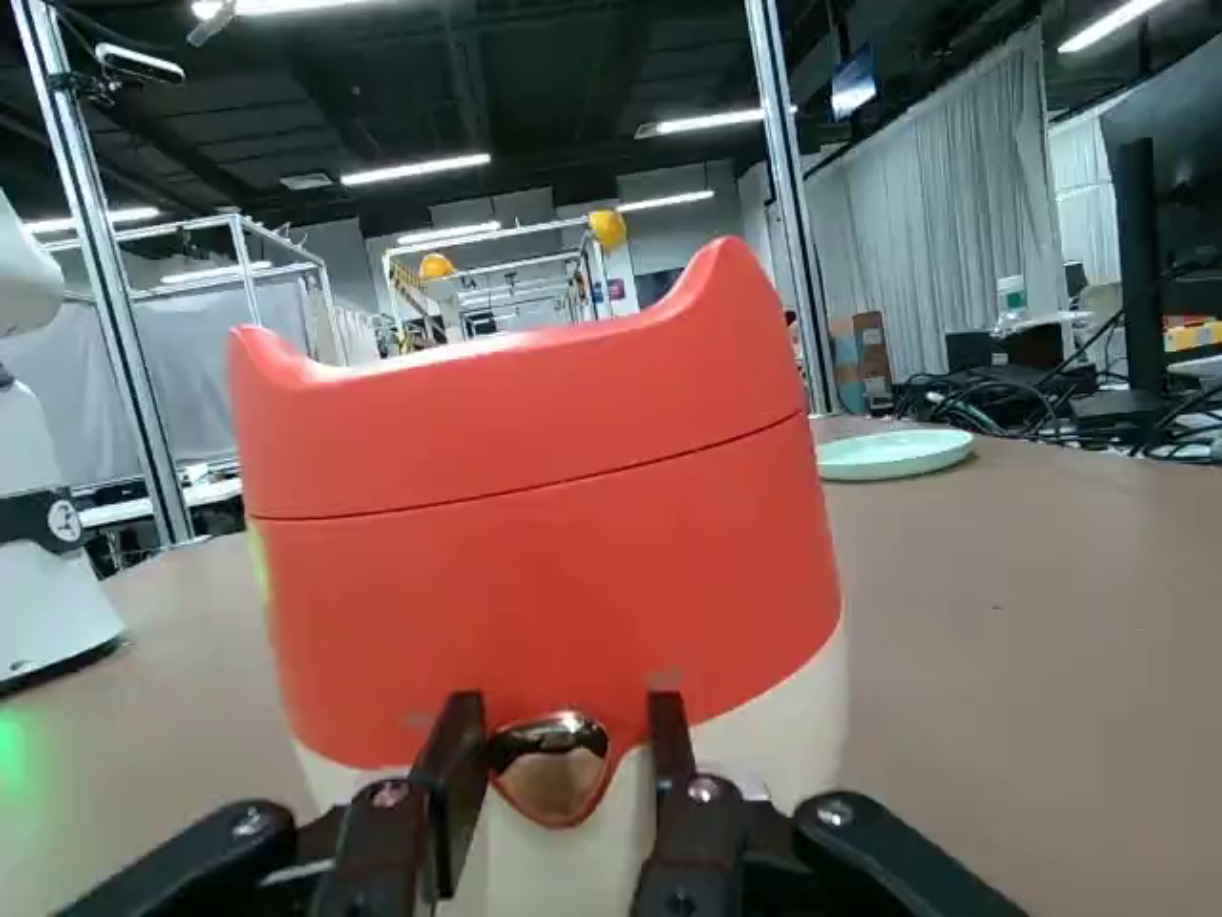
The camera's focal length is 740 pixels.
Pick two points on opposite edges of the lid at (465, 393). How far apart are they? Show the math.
Actual size: about 14.8 cm
Opposite edges: (239, 435), (788, 334)
Apparent size = sqrt((788 - 239)^2 + (435 - 334)^2) = 558 px
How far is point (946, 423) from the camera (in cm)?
101.8
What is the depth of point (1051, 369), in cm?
100.3
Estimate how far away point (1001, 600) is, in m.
0.42
